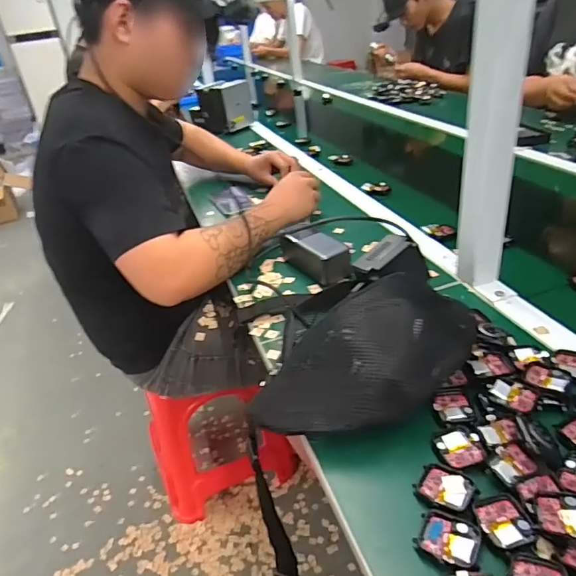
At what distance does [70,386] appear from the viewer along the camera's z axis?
66.90 inches

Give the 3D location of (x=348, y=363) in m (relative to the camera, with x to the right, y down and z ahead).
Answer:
(0.062, 0.078, 0.495)

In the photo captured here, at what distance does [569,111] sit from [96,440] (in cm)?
171.8

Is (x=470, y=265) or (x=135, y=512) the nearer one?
(x=470, y=265)

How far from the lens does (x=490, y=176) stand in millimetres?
580

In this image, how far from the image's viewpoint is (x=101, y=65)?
2.584ft

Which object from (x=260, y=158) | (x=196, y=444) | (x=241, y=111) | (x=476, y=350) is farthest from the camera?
(x=241, y=111)

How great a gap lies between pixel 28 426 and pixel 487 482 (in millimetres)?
1580

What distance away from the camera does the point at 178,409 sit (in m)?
1.10

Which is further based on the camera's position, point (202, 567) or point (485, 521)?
point (202, 567)

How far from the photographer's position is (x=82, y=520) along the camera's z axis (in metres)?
1.26

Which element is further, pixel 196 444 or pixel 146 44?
pixel 196 444

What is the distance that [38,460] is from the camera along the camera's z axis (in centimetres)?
144.9

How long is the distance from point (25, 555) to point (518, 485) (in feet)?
4.13

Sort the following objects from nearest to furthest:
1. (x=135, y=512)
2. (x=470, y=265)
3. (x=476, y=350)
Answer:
1. (x=476, y=350)
2. (x=470, y=265)
3. (x=135, y=512)

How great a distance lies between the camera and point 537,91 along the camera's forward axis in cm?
140.0

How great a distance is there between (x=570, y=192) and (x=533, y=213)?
1.116ft

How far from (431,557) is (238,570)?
2.916ft

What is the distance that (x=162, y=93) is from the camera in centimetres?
84.2

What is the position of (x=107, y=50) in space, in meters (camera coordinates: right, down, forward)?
(-0.293, -0.385, 0.772)

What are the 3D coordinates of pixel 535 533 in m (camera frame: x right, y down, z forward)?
(0.188, 0.186, 0.361)

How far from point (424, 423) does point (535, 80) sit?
132.6 cm

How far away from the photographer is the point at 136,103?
0.85m
